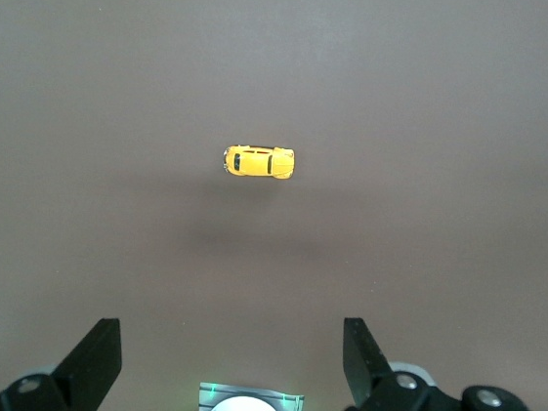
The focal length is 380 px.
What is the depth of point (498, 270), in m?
0.62
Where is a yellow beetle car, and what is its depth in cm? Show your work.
Location: (244, 161)
Edge pixels: (223, 159), (293, 164)
Size in pixels = sqrt((293 - 223)**2 + (164 - 159)**2) = 70 px
Physical size ~ 10.8 cm
Distance from the camera = focal length * physical size / size in pixels = 380 * 10.8 / 70 = 58.6 cm
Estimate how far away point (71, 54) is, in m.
0.58
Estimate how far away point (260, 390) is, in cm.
69.4
